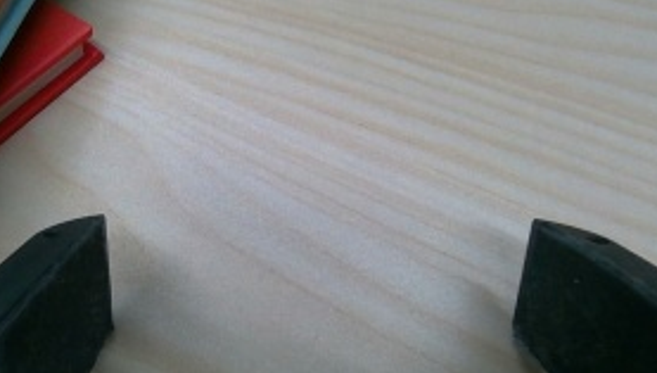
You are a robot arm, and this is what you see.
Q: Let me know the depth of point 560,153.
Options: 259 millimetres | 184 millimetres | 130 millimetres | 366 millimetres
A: 130 millimetres
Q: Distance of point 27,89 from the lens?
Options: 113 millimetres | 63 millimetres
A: 113 millimetres
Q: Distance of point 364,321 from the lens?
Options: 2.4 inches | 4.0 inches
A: 4.0 inches
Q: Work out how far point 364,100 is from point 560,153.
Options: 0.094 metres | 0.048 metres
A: 0.048 metres
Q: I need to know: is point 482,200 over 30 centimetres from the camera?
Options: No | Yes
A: No
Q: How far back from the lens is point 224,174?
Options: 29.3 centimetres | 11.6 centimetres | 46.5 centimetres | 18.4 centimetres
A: 11.6 centimetres
